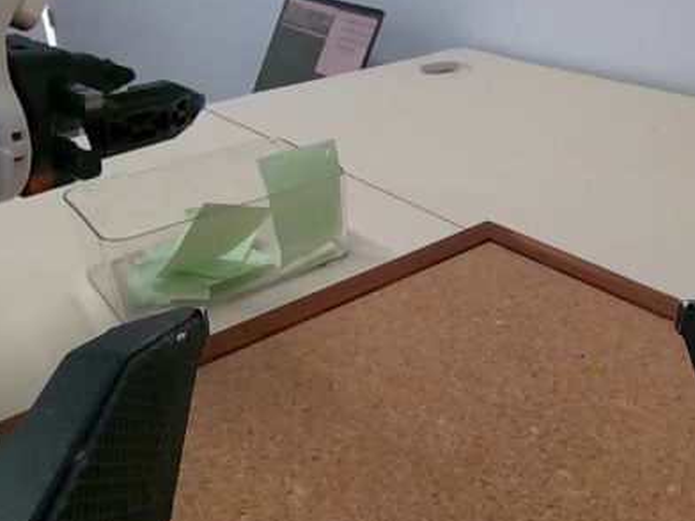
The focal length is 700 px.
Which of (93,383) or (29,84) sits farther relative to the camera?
(29,84)

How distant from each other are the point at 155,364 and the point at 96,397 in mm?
11

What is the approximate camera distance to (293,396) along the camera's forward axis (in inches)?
11.56

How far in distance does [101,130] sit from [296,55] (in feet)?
2.779

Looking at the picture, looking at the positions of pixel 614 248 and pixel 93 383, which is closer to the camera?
pixel 93 383

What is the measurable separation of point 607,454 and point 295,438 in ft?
0.384

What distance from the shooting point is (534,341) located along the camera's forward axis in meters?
0.317

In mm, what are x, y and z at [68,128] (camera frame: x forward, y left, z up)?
(304, 121, 57)

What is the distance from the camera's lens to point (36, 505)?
0.188ft

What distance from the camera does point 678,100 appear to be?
0.670 meters

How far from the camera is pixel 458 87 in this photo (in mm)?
760

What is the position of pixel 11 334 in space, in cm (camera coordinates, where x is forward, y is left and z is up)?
(37.7, 18.0, -3.9)

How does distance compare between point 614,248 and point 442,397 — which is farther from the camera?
point 614,248

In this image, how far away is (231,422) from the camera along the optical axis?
0.924ft

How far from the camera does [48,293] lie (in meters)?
0.415

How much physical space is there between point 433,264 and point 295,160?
0.098 metres

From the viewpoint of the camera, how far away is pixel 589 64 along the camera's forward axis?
782 millimetres

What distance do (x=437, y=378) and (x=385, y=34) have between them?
85.1 cm

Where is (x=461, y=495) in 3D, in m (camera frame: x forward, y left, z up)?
(0.238, -0.039, -0.081)

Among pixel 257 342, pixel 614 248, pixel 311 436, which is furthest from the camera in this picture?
pixel 614 248

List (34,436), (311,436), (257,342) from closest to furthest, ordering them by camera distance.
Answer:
(34,436), (311,436), (257,342)

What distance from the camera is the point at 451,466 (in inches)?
9.87

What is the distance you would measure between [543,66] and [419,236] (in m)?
0.482
